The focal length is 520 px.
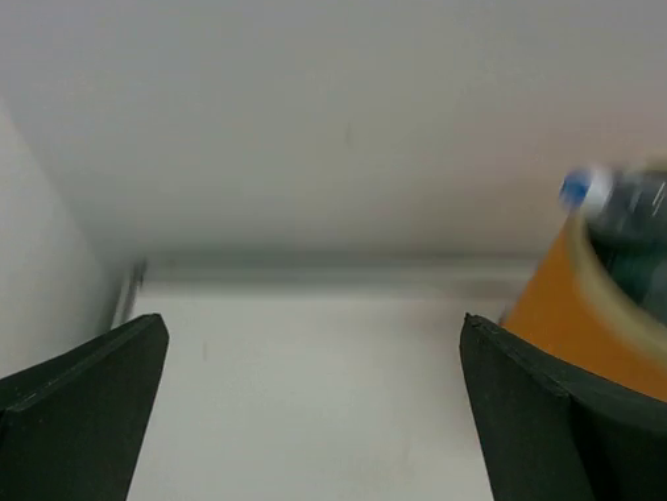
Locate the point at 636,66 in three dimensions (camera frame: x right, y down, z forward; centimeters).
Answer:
(31.0, -18.8, 52.8)

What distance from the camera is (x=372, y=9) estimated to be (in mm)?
487

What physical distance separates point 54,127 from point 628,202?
60.4cm

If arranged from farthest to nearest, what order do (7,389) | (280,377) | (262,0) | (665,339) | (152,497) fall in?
(280,377)
(152,497)
(262,0)
(665,339)
(7,389)

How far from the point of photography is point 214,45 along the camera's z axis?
0.517 metres

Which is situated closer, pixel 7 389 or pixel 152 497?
pixel 7 389

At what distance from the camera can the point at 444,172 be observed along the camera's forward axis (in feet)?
2.110

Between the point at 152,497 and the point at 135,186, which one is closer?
the point at 152,497

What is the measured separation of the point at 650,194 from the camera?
45.4 cm

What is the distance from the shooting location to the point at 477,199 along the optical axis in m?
0.680

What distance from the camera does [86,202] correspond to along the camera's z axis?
69.1 centimetres

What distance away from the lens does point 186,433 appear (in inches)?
23.29

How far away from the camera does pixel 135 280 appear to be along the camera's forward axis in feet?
2.439

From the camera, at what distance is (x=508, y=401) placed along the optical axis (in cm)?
10.9

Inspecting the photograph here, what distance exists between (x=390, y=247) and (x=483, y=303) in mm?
153

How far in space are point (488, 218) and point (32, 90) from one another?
57.4cm

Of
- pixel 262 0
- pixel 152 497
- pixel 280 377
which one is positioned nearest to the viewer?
pixel 262 0

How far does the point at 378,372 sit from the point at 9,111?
52.4 centimetres

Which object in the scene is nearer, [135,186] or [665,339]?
[665,339]

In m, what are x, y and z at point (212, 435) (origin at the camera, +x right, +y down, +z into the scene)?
(-0.139, 0.214, 0.590)

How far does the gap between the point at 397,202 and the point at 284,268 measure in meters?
0.191

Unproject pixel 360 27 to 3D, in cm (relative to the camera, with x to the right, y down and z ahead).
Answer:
(2.6, -21.5, 50.0)

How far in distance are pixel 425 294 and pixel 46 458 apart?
2.129ft
